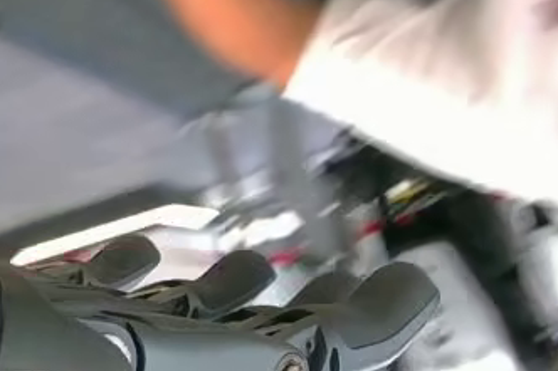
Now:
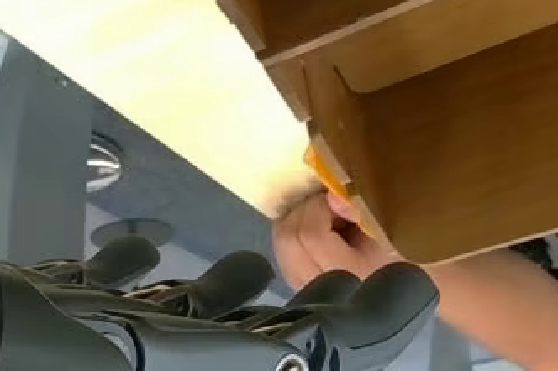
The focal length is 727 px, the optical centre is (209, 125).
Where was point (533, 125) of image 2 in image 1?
out of view
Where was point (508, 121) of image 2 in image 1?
out of view
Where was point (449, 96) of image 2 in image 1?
out of view
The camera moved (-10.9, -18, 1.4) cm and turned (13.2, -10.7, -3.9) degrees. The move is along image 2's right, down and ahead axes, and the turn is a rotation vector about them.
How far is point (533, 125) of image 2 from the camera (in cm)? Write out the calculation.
Same point in image 1: out of view, so can't triangulate
Depth by eye ≈ 21.5 cm
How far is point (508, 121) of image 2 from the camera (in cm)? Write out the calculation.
Same point in image 1: out of view, so can't triangulate
Depth by eye ≈ 21.9 cm
